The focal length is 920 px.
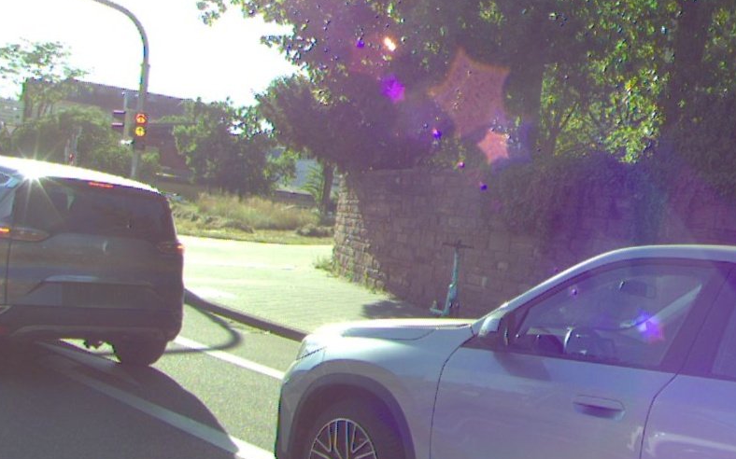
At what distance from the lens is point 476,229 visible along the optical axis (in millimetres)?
15014

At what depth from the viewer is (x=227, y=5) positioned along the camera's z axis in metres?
16.5

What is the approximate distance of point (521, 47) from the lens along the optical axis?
551 inches

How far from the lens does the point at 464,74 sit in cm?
1661

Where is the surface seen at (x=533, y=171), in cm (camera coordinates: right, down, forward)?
(249, -84, 1356)

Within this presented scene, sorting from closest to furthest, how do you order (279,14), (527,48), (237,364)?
(237,364) → (527,48) → (279,14)

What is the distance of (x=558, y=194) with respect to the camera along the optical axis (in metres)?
13.0

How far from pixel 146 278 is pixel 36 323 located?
91cm

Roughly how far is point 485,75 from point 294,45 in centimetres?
641

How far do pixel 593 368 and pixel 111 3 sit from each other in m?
18.9

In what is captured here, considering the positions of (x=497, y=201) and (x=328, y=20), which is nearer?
(x=497, y=201)

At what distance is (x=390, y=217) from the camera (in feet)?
60.3

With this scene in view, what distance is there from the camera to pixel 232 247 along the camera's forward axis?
95.8 feet

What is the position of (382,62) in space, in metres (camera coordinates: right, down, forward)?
(0.37, -3.35, 19.59)

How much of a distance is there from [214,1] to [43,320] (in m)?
9.37

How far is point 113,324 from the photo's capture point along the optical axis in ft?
25.4

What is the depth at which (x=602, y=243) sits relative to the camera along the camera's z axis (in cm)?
1238

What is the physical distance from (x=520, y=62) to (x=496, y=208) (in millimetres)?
2309

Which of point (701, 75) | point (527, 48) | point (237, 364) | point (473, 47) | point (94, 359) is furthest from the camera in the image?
point (701, 75)

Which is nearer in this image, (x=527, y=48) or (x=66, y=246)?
(x=66, y=246)

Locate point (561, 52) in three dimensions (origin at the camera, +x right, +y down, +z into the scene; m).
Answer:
(3.09, -2.71, 14.43)

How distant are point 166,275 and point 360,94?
1133cm

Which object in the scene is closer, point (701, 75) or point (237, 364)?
point (237, 364)
